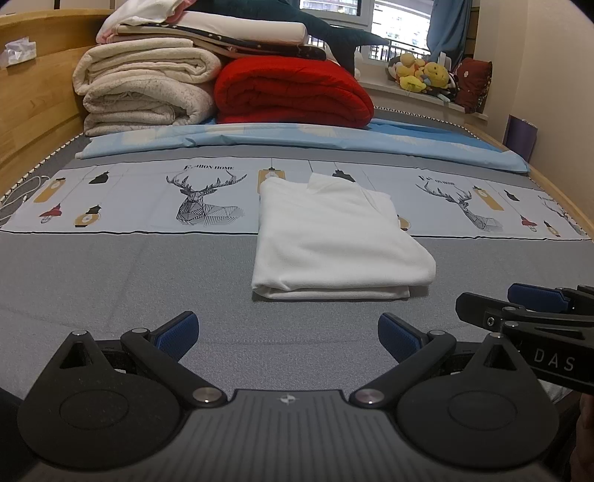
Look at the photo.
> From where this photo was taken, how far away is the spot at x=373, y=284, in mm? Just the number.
342
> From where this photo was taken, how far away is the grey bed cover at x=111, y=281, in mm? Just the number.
337
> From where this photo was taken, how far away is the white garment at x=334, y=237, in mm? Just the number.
374
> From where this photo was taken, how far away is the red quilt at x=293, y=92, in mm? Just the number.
815
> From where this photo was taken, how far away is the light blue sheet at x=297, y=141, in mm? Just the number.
759
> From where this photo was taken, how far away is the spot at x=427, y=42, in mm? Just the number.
1475
